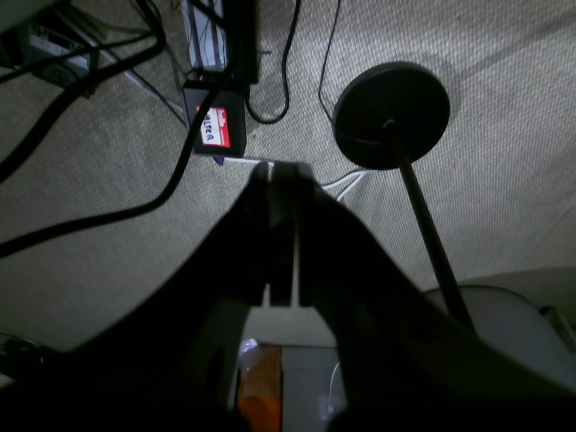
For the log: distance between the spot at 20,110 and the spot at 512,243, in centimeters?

Roughly 99.9 centimeters in a straight line.

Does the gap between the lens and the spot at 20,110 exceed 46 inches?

nope

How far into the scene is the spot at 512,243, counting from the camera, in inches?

I'd estimate 29.1 inches.

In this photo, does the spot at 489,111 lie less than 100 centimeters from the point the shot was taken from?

yep

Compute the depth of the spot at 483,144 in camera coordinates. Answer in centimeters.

The depth is 57.5 centimeters.

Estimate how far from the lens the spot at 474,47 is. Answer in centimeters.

It's about 47.4 centimeters away.

